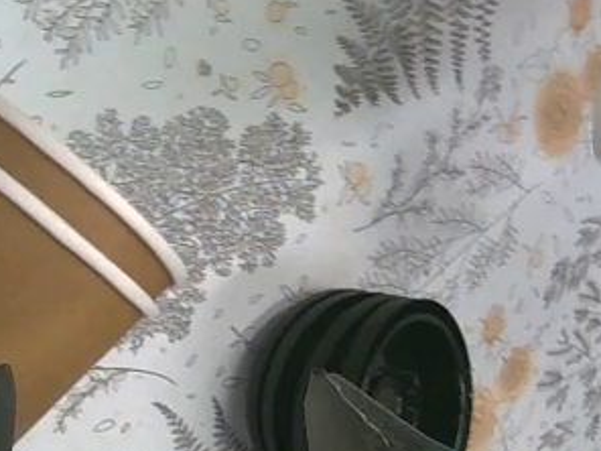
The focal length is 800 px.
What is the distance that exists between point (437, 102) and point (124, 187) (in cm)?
17.1

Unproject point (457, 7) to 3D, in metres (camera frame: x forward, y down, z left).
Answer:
(0.394, -0.100, -0.071)

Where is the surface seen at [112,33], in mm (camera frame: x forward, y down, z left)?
(274, -66, 65)

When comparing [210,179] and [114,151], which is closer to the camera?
[114,151]

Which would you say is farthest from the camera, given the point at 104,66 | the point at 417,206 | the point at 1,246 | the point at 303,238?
the point at 417,206

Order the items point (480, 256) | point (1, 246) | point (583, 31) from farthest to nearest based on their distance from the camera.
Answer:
point (583, 31) > point (480, 256) > point (1, 246)

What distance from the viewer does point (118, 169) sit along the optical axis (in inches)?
11.04

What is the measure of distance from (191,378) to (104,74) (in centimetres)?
12.1

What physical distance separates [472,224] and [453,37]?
0.091 meters

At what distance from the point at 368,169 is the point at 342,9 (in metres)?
0.069

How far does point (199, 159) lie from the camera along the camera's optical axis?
30.3 centimetres

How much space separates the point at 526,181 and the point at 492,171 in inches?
1.23

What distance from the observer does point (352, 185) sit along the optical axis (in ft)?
1.180

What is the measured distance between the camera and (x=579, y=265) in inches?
19.25

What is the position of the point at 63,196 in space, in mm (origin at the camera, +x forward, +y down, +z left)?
(174, -7, 53)

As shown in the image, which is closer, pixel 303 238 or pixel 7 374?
pixel 7 374

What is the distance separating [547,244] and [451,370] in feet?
0.511

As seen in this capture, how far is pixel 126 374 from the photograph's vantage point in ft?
0.950

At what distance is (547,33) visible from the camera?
44.3 cm

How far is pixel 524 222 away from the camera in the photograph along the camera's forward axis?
44.8 centimetres

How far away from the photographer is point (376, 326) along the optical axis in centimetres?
29.1

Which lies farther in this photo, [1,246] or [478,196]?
[478,196]

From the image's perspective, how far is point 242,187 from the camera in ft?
1.045
